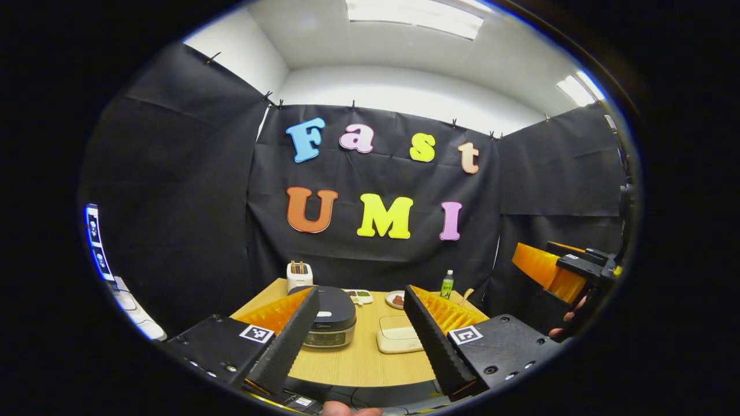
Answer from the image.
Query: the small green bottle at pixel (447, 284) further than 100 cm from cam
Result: no
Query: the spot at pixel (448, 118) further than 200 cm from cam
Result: no
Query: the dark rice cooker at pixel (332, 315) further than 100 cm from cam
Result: no
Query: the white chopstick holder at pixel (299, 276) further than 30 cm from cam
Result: yes
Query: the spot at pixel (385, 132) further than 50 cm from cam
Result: yes
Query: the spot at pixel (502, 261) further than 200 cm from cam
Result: no
